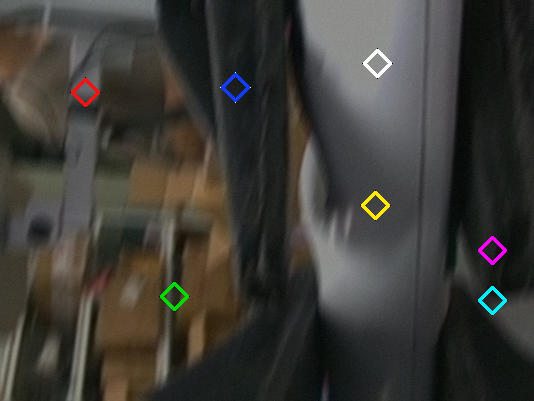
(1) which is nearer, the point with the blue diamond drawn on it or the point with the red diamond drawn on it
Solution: point with the blue diamond drawn on it
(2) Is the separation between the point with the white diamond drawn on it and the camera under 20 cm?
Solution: yes
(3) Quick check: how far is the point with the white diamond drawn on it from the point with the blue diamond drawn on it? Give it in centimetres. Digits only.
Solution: 1.6
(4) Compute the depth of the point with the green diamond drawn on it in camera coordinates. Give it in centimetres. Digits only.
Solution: 405.4
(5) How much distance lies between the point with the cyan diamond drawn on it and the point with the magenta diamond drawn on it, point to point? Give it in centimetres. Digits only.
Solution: 0.8
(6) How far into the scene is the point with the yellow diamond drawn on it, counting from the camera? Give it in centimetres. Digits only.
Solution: 10.0
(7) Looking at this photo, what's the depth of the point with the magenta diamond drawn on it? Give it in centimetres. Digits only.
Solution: 8.9
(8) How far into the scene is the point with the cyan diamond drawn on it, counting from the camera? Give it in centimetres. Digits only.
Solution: 9.4
